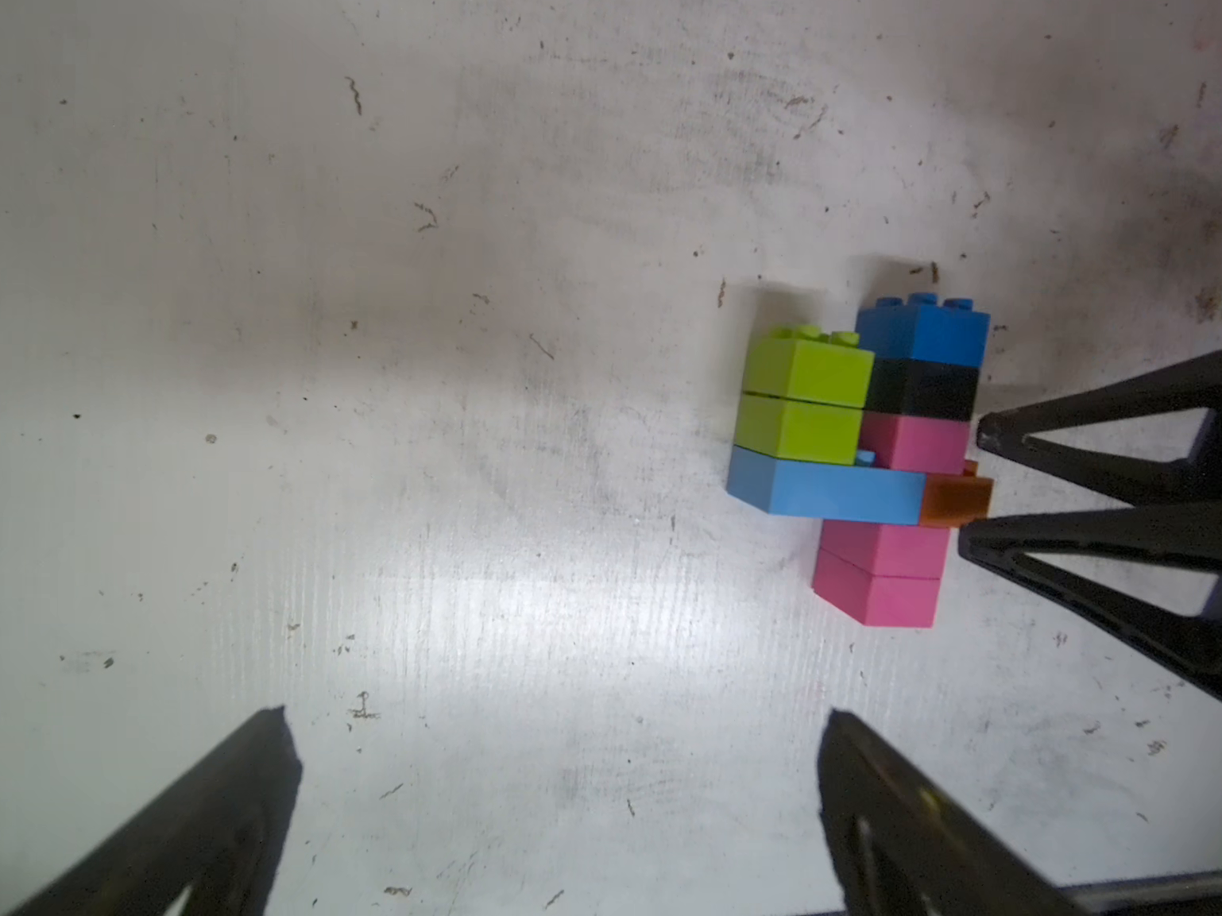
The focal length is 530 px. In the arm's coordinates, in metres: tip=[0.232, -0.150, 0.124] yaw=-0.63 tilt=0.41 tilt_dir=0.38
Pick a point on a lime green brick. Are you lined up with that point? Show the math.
Lime green brick: at (810, 365)
Going straight down, the gripper lands at: (488, 541)
Offset right in the image ~ 0.112 m
Offset up in the image ~ 0.063 m
Image right, in the arm's axes = (cos(yaw), sin(yaw)) = (cos(-0.63), sin(-0.63)) = (0.808, -0.589)
Image up, in the arm's axes = (-sin(yaw), cos(yaw)) = (0.589, 0.808)
Move = offset right * image right + offset up * image up = 0.112 * (0.808, -0.589) + 0.063 * (0.589, 0.808) = (0.128, -0.015) m
Target = tip + move = (0.232, -0.150) + (0.128, -0.015) = (0.360, -0.165) m
Length of the move = sqrt(0.128**2 + (-0.015)**2) = 0.129 m
Lined up (within 0.02 m)? 0.129 >= 0.02, so no
